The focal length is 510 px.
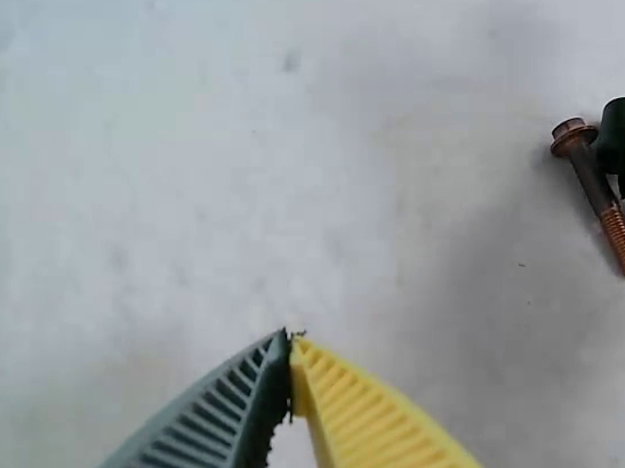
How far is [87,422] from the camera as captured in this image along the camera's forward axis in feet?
0.625

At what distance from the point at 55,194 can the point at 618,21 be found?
0.319m

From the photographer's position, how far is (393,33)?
292 millimetres

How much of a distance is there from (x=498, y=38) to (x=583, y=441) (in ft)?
0.701

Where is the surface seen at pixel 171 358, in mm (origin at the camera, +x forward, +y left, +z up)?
(201, 55, -49)

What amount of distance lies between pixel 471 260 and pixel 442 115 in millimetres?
84

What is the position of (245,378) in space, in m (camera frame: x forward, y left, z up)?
(0.114, 0.015, -0.032)

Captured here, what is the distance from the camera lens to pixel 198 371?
0.647ft

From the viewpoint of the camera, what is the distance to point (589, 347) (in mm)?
197

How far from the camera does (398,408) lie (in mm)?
105

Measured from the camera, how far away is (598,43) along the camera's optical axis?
0.945 ft

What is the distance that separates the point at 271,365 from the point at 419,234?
121 millimetres

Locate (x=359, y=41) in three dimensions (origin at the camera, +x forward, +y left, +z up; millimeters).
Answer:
(287, -26, 106)

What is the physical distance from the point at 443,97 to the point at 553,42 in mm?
80

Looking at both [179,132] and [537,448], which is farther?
[179,132]

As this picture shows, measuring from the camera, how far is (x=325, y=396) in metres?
0.111

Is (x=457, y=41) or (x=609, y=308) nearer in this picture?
(x=609, y=308)

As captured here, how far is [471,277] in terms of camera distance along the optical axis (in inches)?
8.20

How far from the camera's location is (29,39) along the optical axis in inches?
11.47

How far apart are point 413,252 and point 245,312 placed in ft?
0.246
